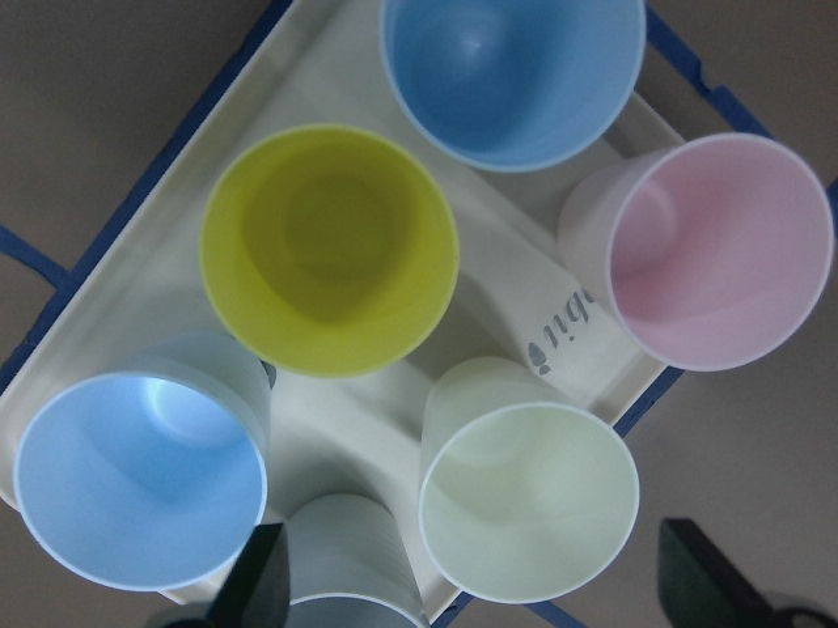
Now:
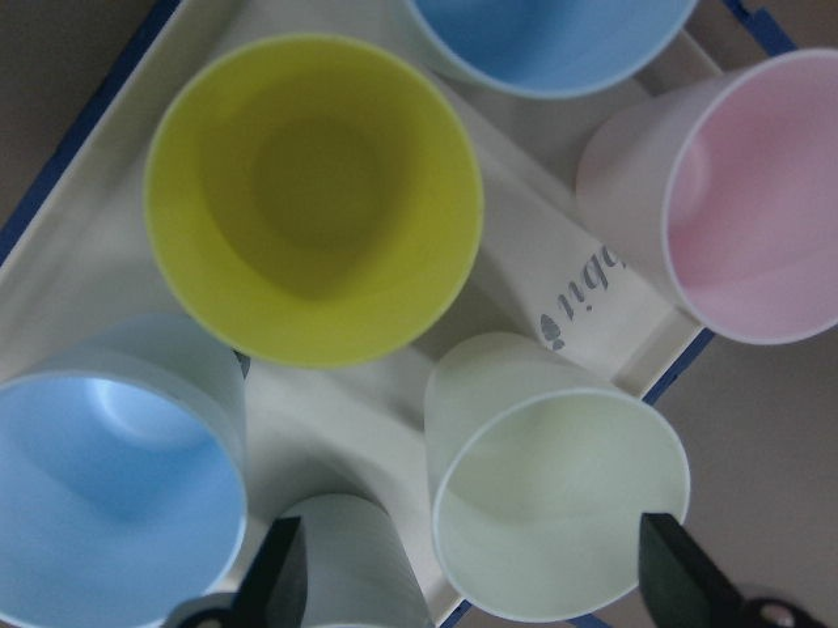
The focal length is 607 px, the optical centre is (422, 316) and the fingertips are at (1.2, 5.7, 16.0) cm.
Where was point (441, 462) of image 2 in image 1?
[427, 463]
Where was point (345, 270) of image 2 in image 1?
[356, 299]
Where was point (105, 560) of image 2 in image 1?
[151, 531]
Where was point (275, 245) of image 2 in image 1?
[300, 277]
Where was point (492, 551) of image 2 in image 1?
[475, 545]
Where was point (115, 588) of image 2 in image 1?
[159, 554]
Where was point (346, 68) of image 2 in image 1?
[355, 145]
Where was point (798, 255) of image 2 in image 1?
[741, 297]
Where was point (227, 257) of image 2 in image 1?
[260, 287]
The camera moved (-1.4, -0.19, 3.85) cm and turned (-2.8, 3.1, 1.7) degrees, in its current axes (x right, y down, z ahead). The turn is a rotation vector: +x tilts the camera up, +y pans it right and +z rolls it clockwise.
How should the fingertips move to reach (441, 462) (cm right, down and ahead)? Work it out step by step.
Same point in image 1: (427, 463)
Lens distortion: small
Corrected for the turn = (427, 463) rotated by (2.8, -3.1, -1.7) degrees = (398, 432)
Parallax in x = 398 - 441 = -43 px
Pixels from centre = 398 - 422 = -24 px
Depth = (focal length · move right - pixels from centre · move ahead) / parallax = (607 · (-1.4) - (-24) · 3.85) / (-43) = (-849.8 - (-92.4)) / (-43) = -757.4 / (-43) = 17.6 cm
Right of the camera = (x - centre x) · depth / focal length = (441 - 422) · 17.6 / 607 = 0.6 cm
Down from the camera = (y - centre y) · depth / focal length = (462 - 316) · 17.6 / 607 = 4.2 cm
From the fingertips = (right, down, depth) - fingertips = (0.6, 4.2, 17.6) - (1.2, 5.7, 16.0) = (-0.6, -1.5, 1.6) cm
Between the fingers? no
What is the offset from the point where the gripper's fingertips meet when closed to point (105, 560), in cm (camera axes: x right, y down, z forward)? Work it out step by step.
Same point in image 1: (151, 531)
Lens distortion: small
Corrected for the turn = (151, 531) rotated by (2.8, -3.1, -1.7) degrees = (122, 512)
Parallax in y = 512 - 560 = -48 px
Pixels from centre = 512 - 316 = 196 px
Depth = (focal length · move down - pixels from centre · move ahead) / parallax = (607 · (-0.19) - 196 · 3.85) / (-48) = (-115.33 - 754.6) / (-48) = -869.93 / (-48) = 18.1 cm
Right of the camera = (x - centre x) · depth / focal length = (105 - 422) · 18.1 / 607 = -9.5 cm
Down from the camera = (y - centre y) · depth / focal length = (560 - 316) · 18.1 / 607 = 7.3 cm
From the fingertips = (right, down, depth) - fingertips = (-9.5, 7.3, 18.1) - (1.2, 5.7, 16.0) = (-10.7, 1.6, 2.1) cm
Between the fingers? no
